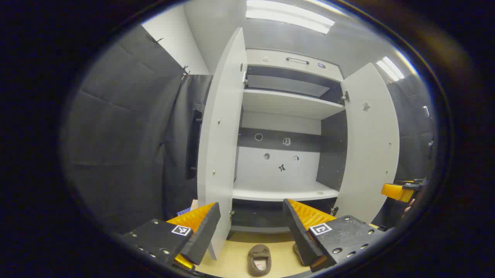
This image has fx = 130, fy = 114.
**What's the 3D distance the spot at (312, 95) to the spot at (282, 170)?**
Straight-line distance, the spot at (312, 95) to the spot at (282, 170): 24.6 inches.

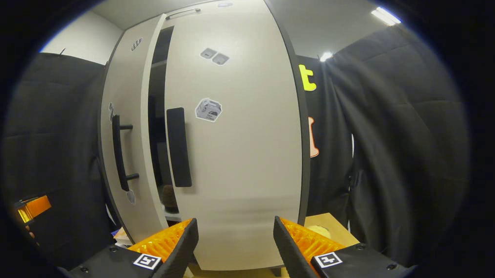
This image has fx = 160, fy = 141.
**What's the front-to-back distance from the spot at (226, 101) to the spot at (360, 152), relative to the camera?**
In this image, the spot at (360, 152) is behind the spot at (226, 101) by roughly 23.5 inches.

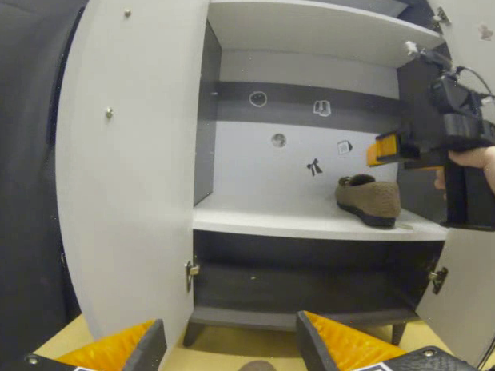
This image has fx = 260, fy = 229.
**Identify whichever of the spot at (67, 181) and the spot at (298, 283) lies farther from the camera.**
Measured from the camera, the farther of the spot at (67, 181) and the spot at (298, 283) is the spot at (298, 283).

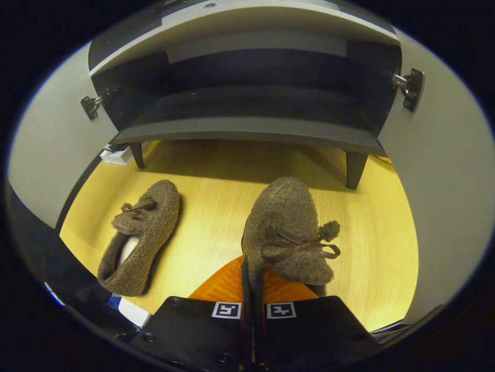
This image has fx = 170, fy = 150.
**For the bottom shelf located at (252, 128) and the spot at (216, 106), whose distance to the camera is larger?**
Of the bottom shelf located at (252, 128) and the spot at (216, 106), the one sitting further away is the spot at (216, 106).

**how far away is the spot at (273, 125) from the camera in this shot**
The camera sees the spot at (273, 125) at a depth of 8.3 inches.

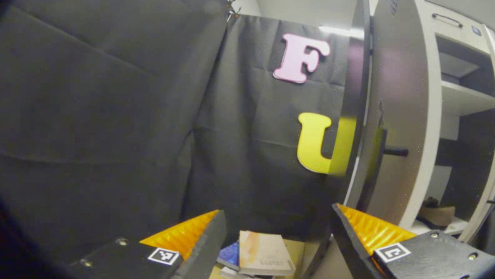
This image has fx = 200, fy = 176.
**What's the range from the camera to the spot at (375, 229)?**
From where the picture was taken, the spot at (375, 229) is about 3.8 inches away.

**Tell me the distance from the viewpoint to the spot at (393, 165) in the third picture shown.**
Seen from the camera, the spot at (393, 165) in the third picture shown lies at a depth of 22.9 inches.

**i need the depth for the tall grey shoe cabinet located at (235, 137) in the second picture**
The tall grey shoe cabinet located at (235, 137) in the second picture sits 9.9 inches from the camera.

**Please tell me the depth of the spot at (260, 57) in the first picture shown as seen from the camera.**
The distance from the camera to the spot at (260, 57) in the first picture shown comes out to 21.1 inches.

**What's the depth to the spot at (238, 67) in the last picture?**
The spot at (238, 67) in the last picture lies at roughly 41.3 inches from the camera.

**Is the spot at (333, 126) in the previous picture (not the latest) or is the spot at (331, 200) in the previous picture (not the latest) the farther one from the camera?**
From the camera's viewpoint, the farther of the spot at (333, 126) in the previous picture (not the latest) and the spot at (331, 200) in the previous picture (not the latest) is the spot at (331, 200) in the previous picture (not the latest).

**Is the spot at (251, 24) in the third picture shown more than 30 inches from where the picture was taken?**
Nope

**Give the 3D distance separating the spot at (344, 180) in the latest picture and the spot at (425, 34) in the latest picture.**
The real-world distance between the spot at (344, 180) in the latest picture and the spot at (425, 34) in the latest picture is approximately 14.0 inches.

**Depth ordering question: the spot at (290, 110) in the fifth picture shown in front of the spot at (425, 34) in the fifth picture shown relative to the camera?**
Nope

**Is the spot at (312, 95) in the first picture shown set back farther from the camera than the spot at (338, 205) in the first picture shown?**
Yep

